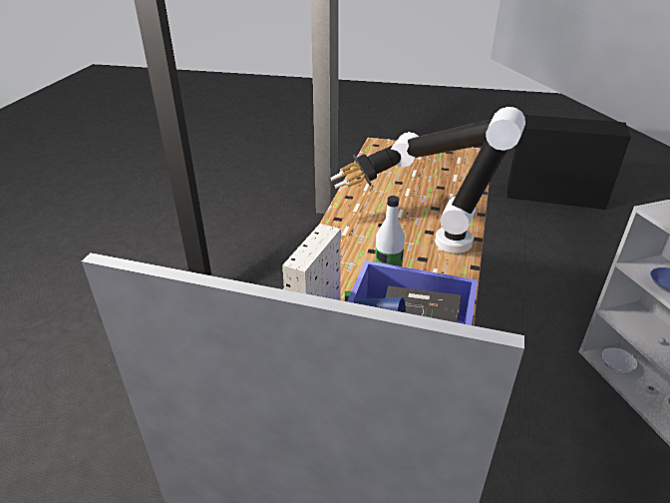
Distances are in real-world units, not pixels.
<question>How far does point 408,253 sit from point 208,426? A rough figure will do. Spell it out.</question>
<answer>three feet</answer>
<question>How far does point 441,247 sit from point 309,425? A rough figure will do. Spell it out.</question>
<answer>three feet</answer>
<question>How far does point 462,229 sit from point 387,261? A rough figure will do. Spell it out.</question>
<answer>one foot</answer>
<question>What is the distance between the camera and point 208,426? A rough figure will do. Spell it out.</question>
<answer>three feet</answer>
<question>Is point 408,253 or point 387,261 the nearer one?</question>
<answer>point 387,261</answer>
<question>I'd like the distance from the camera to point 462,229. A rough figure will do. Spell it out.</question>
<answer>five feet</answer>
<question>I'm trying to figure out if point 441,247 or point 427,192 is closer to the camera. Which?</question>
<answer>point 441,247</answer>
